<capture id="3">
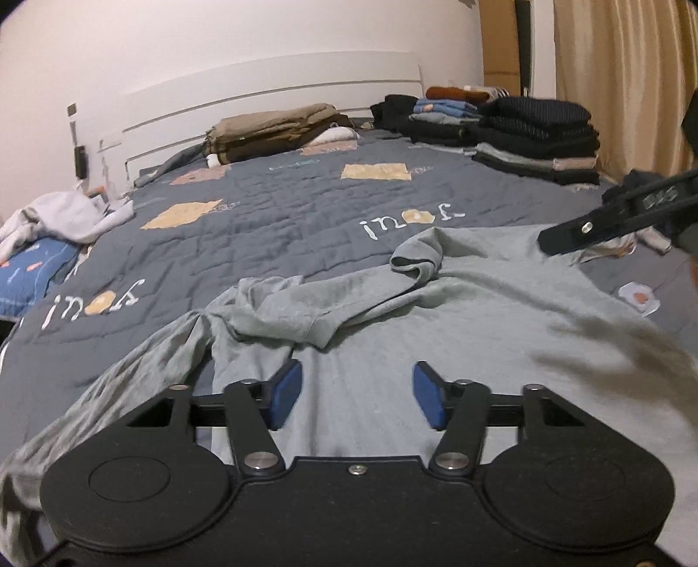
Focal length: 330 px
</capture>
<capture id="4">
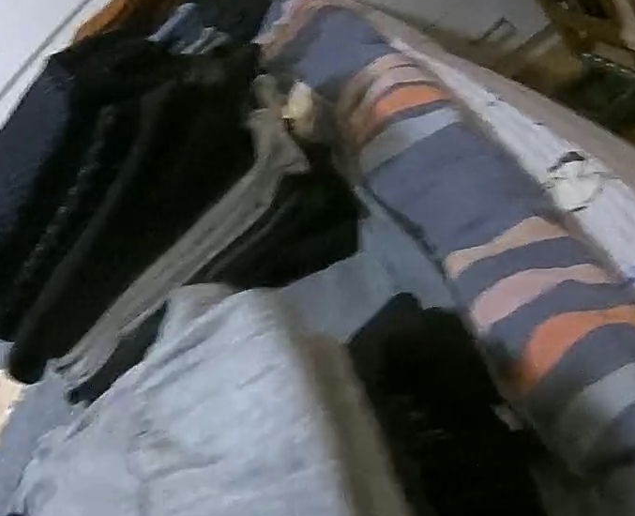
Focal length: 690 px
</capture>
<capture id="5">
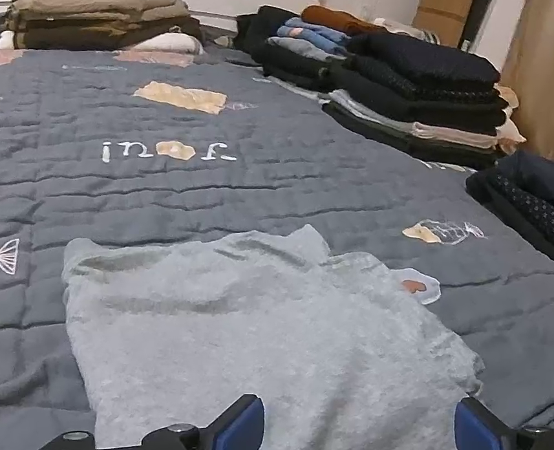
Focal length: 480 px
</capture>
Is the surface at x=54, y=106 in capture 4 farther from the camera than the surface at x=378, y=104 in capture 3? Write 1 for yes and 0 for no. 0
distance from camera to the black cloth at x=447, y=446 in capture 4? 0.256 meters
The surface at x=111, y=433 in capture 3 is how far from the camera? 0.056 meters
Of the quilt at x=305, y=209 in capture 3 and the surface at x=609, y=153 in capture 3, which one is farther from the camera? the surface at x=609, y=153 in capture 3
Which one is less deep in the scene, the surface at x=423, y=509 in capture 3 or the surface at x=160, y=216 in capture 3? the surface at x=423, y=509 in capture 3
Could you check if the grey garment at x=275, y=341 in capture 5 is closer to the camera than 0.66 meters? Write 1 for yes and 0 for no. 1
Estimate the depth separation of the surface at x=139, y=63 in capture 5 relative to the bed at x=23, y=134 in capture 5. 0.669 meters
